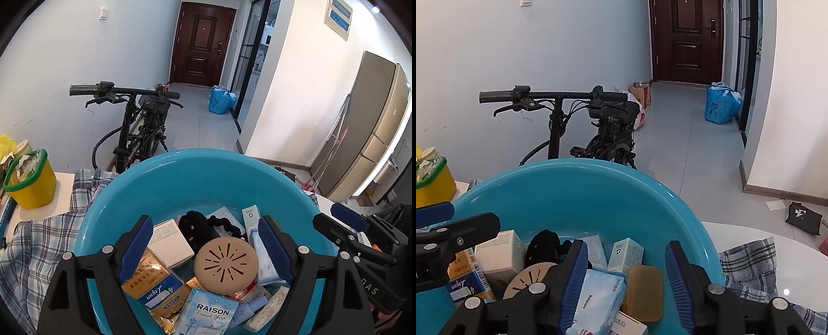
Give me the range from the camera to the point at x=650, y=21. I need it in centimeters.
The camera is 317 centimetres from the point at x=650, y=21.
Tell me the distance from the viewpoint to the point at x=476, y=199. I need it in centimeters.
It's roughly 26 centimetres from the lens.
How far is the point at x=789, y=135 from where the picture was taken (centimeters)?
Its depth is about 107 centimetres.
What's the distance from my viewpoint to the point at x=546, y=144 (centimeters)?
The depth is 78 centimetres.
